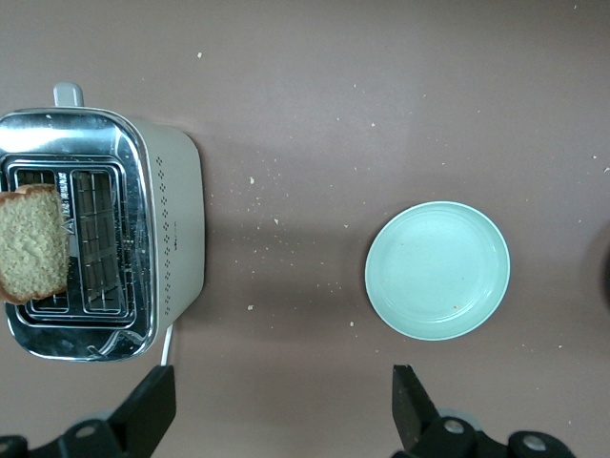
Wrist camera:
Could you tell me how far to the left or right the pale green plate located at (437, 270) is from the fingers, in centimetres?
Just about 19.4 cm right.
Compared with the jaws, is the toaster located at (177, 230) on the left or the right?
Going by the photo, left.
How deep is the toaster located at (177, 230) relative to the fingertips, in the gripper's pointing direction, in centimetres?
Something like 25.3 cm.
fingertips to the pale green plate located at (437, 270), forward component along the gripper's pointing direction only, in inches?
Looks like 14.2 in.
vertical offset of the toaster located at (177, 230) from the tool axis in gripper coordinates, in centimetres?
Go 4.3 cm up.
